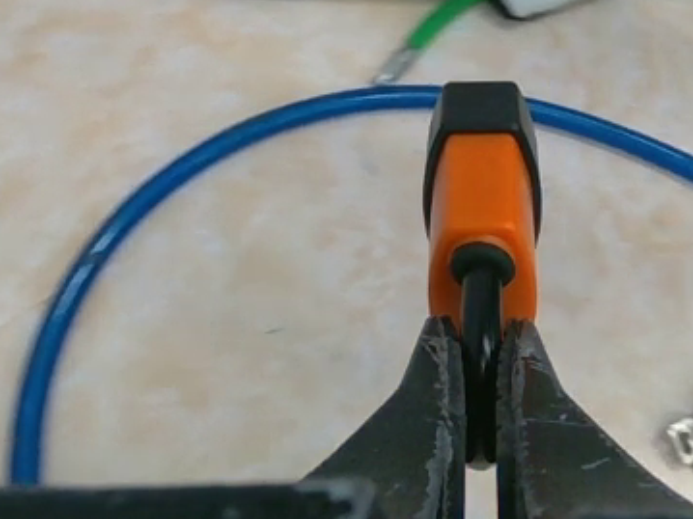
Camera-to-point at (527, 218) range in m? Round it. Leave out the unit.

0.14

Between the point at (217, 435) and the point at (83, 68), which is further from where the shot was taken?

point at (83, 68)

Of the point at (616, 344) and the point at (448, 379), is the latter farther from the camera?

no

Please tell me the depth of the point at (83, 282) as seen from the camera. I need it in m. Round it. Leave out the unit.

0.39

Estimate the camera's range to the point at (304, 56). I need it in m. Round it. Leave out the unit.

0.46

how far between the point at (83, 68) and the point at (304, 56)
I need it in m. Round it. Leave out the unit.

0.11

